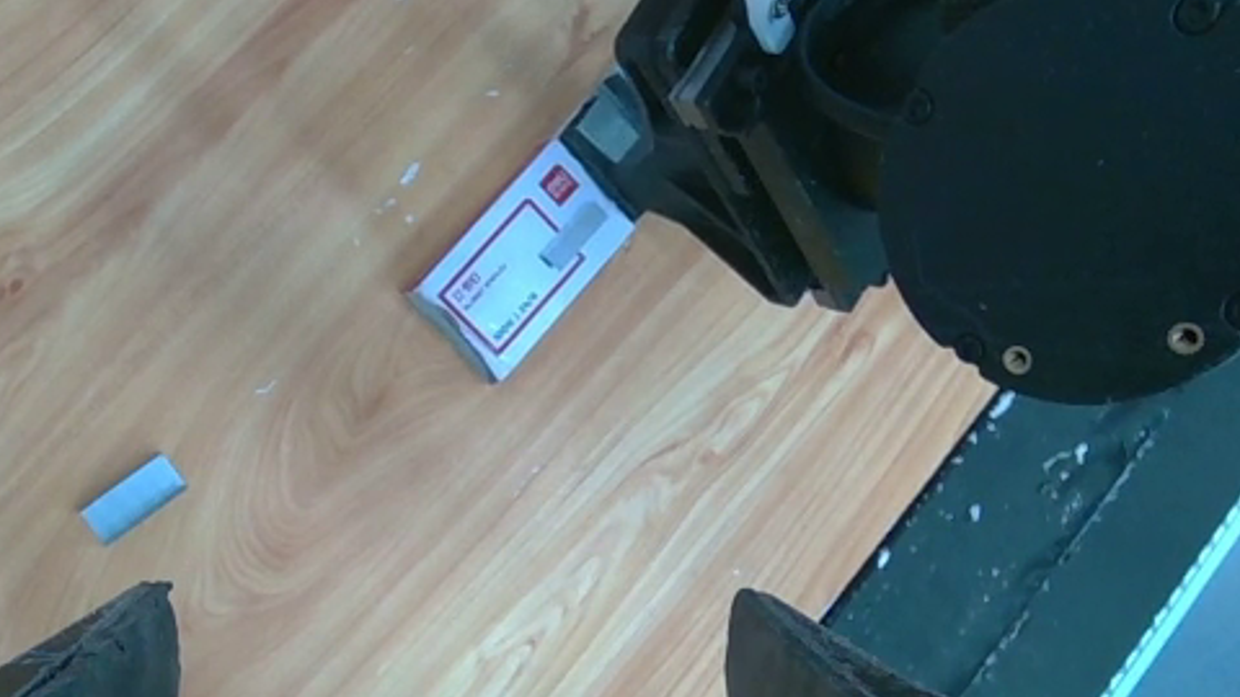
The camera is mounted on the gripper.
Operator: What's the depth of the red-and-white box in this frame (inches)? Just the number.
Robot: 13.4
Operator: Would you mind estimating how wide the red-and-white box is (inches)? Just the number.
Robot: 1.5
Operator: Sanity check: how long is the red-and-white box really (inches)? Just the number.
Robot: 2.6
